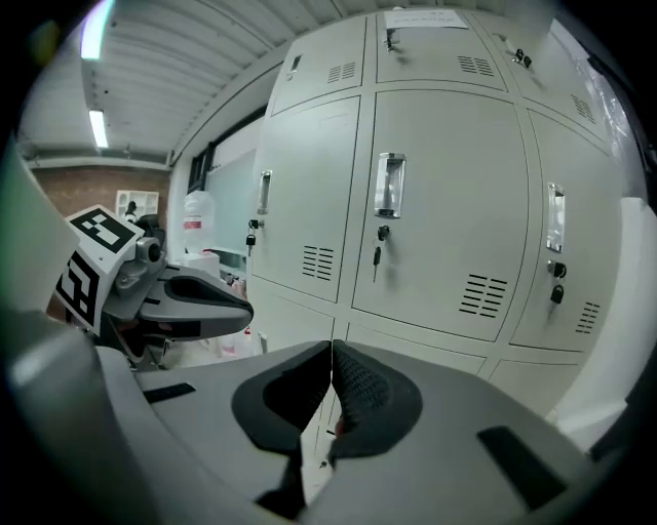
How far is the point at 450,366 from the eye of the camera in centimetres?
20.5

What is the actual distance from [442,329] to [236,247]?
202.1cm

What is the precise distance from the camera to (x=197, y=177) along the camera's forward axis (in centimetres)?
240.3

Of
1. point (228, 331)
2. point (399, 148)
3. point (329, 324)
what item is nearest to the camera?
point (228, 331)

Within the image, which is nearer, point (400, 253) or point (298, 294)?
point (400, 253)

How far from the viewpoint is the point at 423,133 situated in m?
0.183

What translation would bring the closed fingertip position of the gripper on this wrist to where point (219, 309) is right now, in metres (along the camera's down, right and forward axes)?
(-0.011, -0.096, 0.017)

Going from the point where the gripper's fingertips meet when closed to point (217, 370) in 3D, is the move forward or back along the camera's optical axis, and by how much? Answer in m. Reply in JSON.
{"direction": "back", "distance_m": 0.058}

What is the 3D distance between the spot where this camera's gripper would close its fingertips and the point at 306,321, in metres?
0.247

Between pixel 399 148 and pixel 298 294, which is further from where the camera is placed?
pixel 298 294

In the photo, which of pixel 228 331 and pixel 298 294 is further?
pixel 298 294

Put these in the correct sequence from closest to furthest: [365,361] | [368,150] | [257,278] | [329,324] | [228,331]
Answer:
[365,361] → [228,331] → [368,150] → [329,324] → [257,278]

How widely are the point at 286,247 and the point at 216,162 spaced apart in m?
2.920

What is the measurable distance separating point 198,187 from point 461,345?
3.782 metres

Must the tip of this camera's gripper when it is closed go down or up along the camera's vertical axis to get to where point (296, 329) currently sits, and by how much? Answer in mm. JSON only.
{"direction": "down", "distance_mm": 107}

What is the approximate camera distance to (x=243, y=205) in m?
1.576

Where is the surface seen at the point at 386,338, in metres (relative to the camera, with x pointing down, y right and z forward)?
(0.135, 0.101, 0.255)

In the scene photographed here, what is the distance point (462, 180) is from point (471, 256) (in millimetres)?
113

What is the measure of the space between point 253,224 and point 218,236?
85.56 inches

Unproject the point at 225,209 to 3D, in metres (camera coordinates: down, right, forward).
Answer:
(-0.732, -1.413, 1.799)

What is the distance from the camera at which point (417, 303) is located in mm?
225

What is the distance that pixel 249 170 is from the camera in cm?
149.8

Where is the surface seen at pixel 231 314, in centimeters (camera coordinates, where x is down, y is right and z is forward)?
(4.8, -9.3, 12.9)

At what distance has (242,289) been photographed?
136.1cm

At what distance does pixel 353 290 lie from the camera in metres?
0.274

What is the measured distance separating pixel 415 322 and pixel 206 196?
1597mm

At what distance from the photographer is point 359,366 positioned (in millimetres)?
77
